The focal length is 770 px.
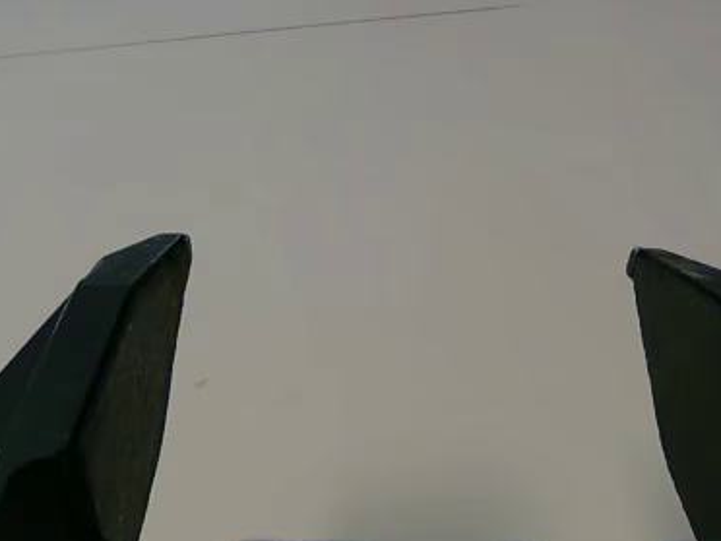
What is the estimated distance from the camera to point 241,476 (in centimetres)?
21.5

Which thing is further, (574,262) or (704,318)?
(574,262)

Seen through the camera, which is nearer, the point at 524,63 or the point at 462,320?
the point at 462,320

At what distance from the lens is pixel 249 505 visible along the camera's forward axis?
20.7cm

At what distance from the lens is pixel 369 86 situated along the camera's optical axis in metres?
0.383

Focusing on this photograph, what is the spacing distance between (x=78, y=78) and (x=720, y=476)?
40.2 cm

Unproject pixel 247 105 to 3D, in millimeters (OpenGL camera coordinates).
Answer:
(-57, 83, -379)

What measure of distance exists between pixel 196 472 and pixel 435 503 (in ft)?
0.221

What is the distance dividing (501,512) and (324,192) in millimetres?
162

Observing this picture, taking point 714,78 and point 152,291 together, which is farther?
point 714,78

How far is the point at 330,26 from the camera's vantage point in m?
0.435

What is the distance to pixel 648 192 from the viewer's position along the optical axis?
0.287 metres

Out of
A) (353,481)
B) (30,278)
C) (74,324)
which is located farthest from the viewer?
(30,278)

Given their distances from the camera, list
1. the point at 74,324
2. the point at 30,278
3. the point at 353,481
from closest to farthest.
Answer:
1. the point at 74,324
2. the point at 353,481
3. the point at 30,278

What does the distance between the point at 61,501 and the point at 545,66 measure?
0.351 meters

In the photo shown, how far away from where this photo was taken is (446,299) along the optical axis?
25.8 cm

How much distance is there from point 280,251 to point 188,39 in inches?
8.09

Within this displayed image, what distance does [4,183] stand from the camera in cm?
35.0

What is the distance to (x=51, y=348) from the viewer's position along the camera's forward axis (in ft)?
0.275

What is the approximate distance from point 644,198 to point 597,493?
5.19 inches

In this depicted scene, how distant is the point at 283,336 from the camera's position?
10.04 inches

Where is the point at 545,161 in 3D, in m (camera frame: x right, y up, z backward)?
(0.076, 0.045, -0.314)

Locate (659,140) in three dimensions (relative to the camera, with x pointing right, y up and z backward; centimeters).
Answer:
(12.4, 5.4, -31.3)
